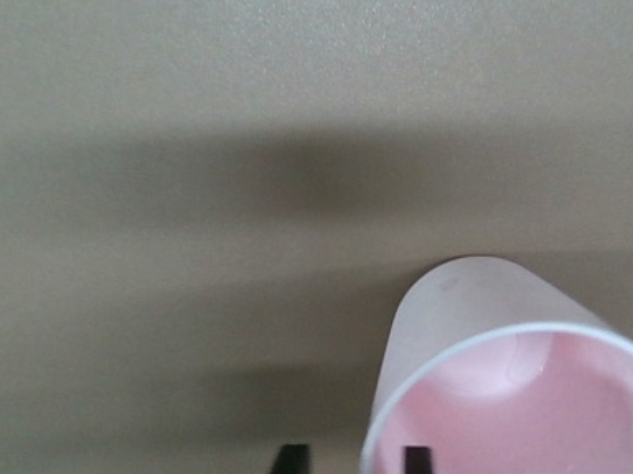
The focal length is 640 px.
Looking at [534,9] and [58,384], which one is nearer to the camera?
[534,9]

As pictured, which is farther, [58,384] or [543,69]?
[58,384]

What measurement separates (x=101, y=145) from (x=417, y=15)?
104mm

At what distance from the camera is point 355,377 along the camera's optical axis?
0.221 metres

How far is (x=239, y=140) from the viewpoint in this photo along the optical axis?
0.665 feet

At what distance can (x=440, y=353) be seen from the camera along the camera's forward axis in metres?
0.132

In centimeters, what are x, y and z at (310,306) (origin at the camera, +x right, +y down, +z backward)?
(-0.1, 2.3, -21.5)

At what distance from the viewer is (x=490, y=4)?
189mm

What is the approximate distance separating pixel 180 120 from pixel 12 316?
0.086 metres

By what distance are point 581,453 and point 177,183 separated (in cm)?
14.6

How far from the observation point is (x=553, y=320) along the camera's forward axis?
5.25 inches

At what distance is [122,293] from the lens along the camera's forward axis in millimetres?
217

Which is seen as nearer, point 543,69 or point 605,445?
point 605,445

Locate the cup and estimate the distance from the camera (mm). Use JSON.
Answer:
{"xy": [531, 404], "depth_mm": 205}

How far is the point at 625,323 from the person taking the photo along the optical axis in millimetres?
212

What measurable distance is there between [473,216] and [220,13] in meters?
0.100

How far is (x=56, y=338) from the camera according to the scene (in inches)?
8.72

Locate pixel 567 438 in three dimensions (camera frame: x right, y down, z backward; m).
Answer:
(0.075, 0.060, -0.182)
